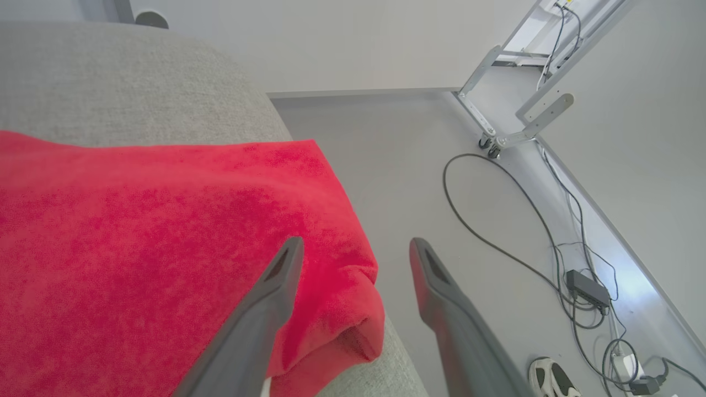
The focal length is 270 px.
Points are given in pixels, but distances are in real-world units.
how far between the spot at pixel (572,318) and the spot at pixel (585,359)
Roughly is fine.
About 8 cm.

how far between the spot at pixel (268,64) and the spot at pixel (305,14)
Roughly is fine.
About 12 cm.

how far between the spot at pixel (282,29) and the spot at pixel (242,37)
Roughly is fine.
About 7 cm.

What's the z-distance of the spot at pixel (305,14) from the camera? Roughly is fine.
Looks like 50 cm.

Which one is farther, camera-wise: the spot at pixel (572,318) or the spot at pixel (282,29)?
The spot at pixel (572,318) is further away.

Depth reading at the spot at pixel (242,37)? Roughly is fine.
49 cm or so.

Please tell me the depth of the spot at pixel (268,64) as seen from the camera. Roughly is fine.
Estimated at 56 cm.

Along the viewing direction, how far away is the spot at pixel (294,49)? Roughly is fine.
It's roughly 56 cm from the lens.

